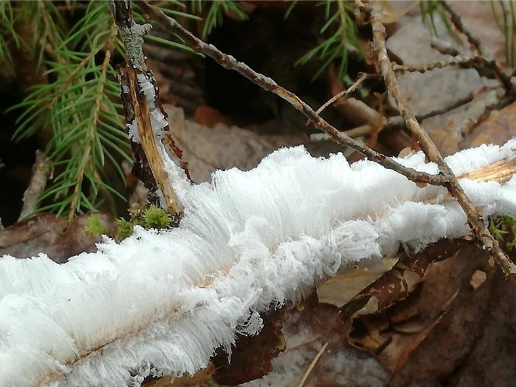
Measured in 3D, the distance from the brown twig fragment seen at column 393, row 121 to the dry brown leaf seen at column 480, row 363 is 0.095 metres.
The brown twig fragment seen at column 393, row 121 is approximately 0.003 metres in width.
The scene depth at the dry brown leaf seen at column 480, row 363 is 0.230 metres.
